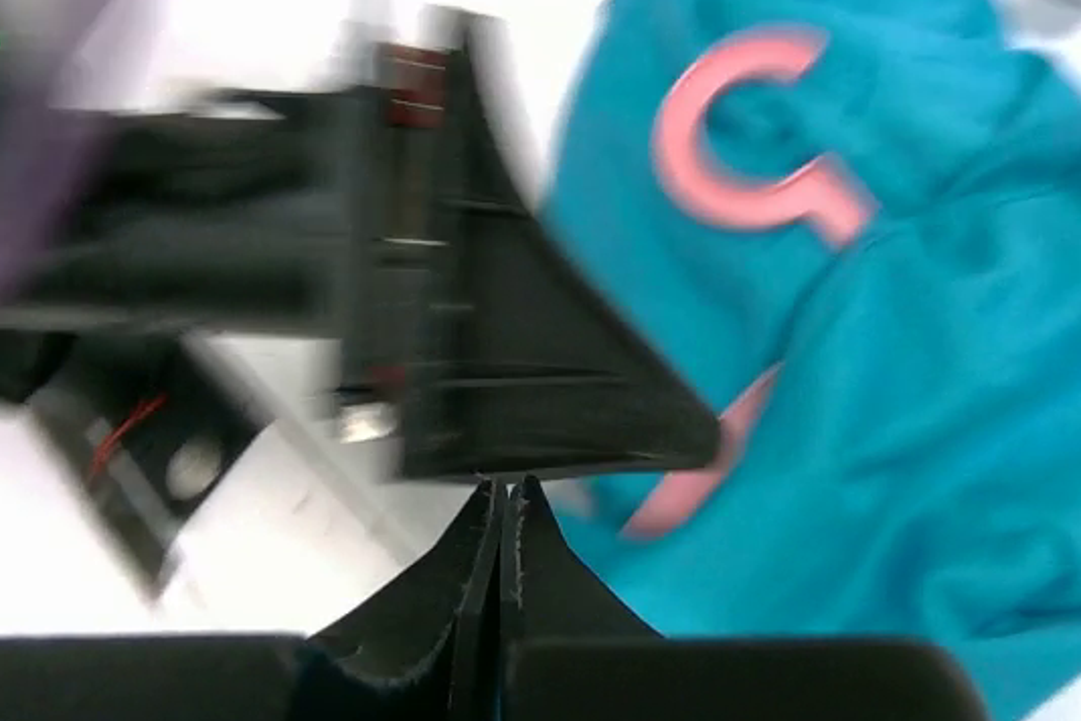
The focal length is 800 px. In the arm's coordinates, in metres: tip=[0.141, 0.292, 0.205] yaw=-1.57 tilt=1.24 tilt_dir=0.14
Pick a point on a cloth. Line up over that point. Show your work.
Cloth: at (954, 462)
Where the gripper would land: (695, 582)
Offset right in the picture ~ 0.093 m
Offset up in the picture ~ 0.036 m
Picture right, in the arm's axes = (cos(yaw), sin(yaw)) = (cos(-1.57), sin(-1.57)) = (0.001, -1.000)
Picture up, in the arm's axes = (-sin(yaw), cos(yaw)) = (1.000, 0.001)
Move = offset right * picture right + offset up * picture up = 0.093 * (0.001, -1.000) + 0.036 * (1.000, 0.001) = (0.036, -0.093) m
New position = tip + move = (0.141, 0.292) + (0.036, -0.093) = (0.177, 0.199) m
Distance to move = sqrt(0.036**2 + (-0.093)**2) = 0.100 m
Lined up already (within 0.02 m)? 0.100 >= 0.02, so no
